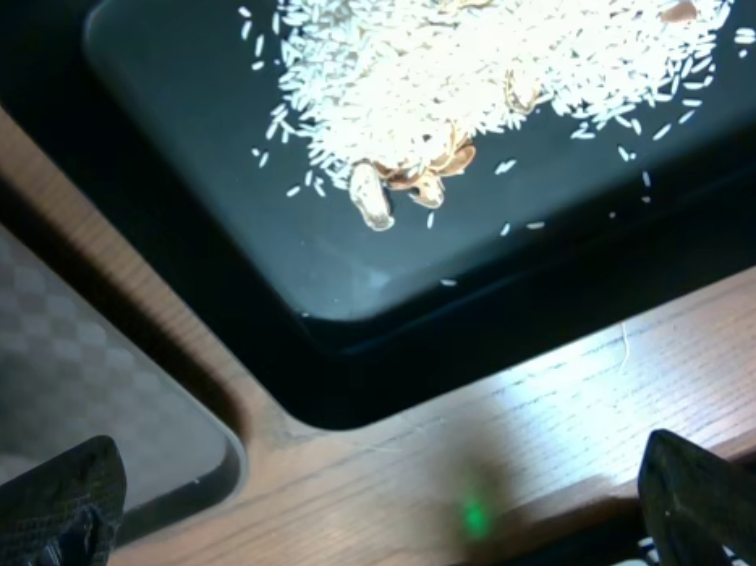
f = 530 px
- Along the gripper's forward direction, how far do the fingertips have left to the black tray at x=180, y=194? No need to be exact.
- around 5 inches
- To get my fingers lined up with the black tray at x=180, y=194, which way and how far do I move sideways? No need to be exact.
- left: 3 inches
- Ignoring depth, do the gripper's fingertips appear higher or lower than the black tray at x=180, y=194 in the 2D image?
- lower
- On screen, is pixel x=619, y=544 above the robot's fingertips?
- no
